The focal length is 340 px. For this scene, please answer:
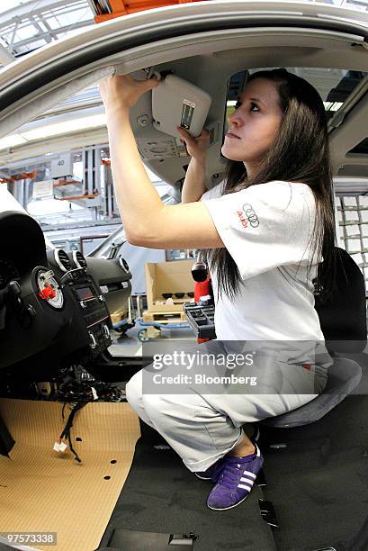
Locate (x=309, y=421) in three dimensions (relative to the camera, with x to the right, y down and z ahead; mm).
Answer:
(381, 442, 1034)

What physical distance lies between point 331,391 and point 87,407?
1050 millimetres

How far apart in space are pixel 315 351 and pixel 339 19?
85cm

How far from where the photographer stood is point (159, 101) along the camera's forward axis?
1050 millimetres

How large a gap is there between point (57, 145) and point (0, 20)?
7.12ft

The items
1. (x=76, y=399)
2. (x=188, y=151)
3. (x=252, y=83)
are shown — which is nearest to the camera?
(x=252, y=83)

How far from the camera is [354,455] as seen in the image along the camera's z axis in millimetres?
1182

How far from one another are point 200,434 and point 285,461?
46 centimetres

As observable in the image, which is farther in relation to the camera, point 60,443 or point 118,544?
point 60,443

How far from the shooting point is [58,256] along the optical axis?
187 cm

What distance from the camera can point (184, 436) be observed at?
1.07 metres

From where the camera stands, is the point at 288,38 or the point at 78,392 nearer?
the point at 288,38

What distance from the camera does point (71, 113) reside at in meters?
2.42

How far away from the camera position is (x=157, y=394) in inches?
43.8

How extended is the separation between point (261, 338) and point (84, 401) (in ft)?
3.20

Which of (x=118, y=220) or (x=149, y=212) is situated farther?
(x=118, y=220)

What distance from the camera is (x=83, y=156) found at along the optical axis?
5.22m

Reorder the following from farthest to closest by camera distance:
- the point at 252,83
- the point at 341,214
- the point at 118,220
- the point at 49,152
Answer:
the point at 118,220 > the point at 341,214 > the point at 49,152 > the point at 252,83

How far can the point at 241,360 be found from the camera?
1081mm

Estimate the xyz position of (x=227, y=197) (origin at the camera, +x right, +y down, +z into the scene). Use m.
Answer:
(0.10, -0.19, 0.83)

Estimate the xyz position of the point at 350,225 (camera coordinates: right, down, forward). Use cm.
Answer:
(179, -54, 368)

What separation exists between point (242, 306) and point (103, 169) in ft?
16.7

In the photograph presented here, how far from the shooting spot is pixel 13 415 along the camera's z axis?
5.36ft
